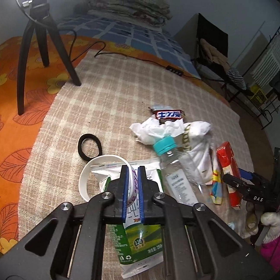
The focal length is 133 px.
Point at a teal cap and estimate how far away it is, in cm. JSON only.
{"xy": [166, 146], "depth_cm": 18.3}
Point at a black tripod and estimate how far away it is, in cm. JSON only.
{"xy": [41, 43], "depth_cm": 16.4}
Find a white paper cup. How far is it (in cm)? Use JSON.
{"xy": [97, 170], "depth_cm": 15.9}
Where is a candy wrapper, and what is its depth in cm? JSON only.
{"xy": [169, 115], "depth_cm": 25.3}
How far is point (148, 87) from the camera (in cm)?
30.5
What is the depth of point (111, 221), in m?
0.065
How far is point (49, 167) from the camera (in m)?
0.150
